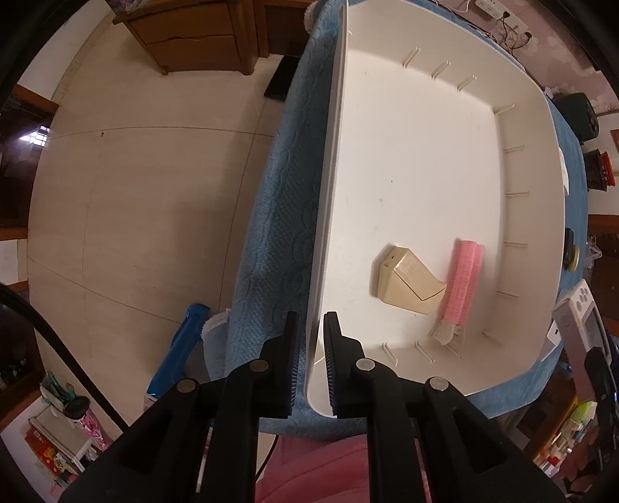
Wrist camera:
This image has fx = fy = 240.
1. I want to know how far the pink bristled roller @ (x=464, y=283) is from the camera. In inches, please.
7.6
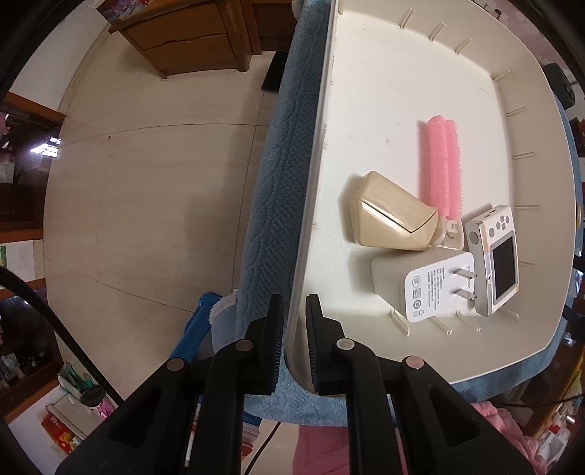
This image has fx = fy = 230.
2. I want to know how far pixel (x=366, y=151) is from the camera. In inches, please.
6.0
